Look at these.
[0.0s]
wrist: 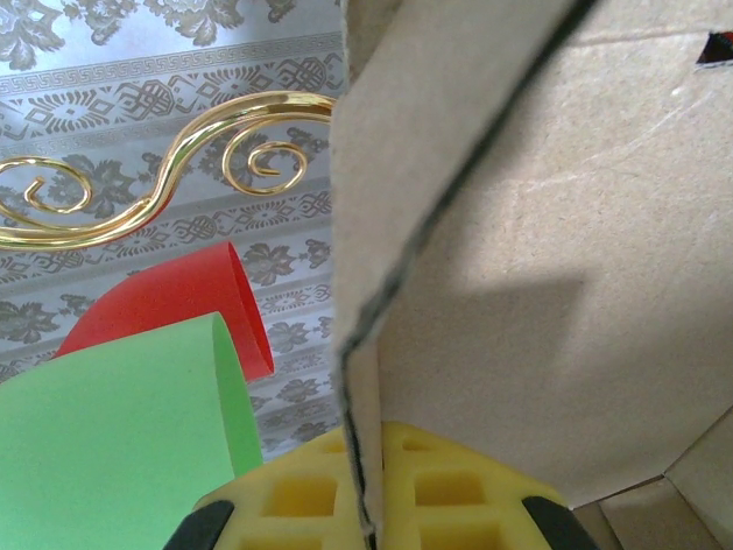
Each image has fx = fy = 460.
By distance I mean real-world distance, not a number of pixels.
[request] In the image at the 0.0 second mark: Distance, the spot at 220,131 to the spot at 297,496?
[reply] Looks like 137 mm.
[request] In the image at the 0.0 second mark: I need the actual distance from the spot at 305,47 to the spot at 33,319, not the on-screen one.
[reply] My estimate is 410 mm.
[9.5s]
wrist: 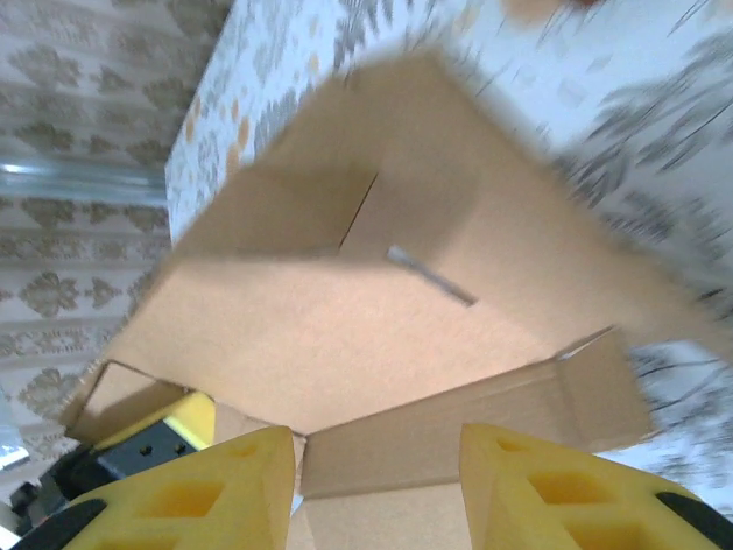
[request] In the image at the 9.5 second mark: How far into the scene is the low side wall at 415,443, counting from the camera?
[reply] 220 mm, roughly.
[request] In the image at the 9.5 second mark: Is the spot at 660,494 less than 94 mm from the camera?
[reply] Yes
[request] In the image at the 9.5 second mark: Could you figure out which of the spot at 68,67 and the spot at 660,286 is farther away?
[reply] My answer is the spot at 68,67.
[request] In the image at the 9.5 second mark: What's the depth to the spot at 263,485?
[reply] Its depth is about 72 mm.
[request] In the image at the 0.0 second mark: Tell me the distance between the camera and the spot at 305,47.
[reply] Maybe 394 mm.
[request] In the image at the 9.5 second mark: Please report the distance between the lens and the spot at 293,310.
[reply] About 174 mm.
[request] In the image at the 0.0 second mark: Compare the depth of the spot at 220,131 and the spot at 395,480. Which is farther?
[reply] I think the spot at 220,131.
